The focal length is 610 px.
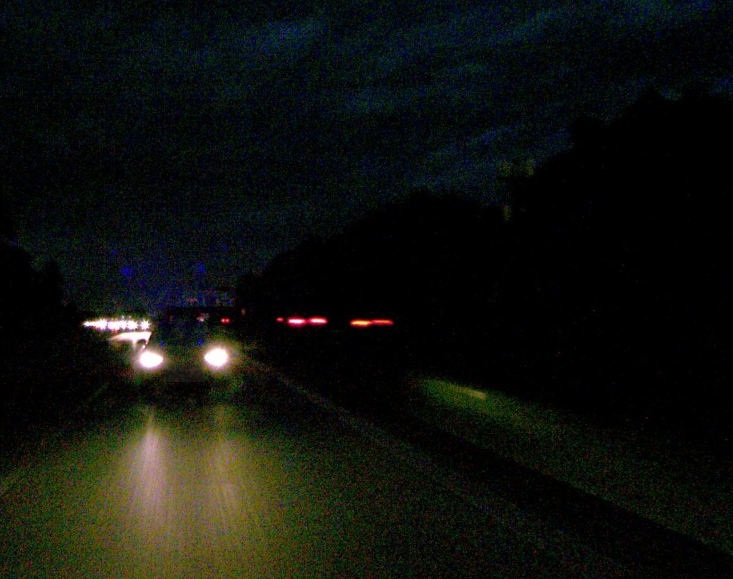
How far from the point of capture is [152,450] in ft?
23.4

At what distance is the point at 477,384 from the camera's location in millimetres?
7648

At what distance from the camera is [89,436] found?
788 centimetres

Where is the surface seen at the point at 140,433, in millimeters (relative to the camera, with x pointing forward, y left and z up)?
(8214, 3141, -2043)

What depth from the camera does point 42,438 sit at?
7661 millimetres

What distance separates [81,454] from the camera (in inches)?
269

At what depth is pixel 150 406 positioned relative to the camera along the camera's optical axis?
34.9 feet

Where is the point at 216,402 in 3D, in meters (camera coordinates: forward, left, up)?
(11.34, 2.77, -2.13)

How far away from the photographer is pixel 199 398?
11.7 m

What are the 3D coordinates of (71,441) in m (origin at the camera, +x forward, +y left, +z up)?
(7.51, 3.87, -2.04)

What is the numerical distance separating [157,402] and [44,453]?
4469mm

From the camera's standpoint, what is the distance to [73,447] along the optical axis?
23.5 ft

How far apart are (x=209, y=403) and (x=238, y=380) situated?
4.11 meters

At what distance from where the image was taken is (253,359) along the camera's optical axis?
21963 millimetres
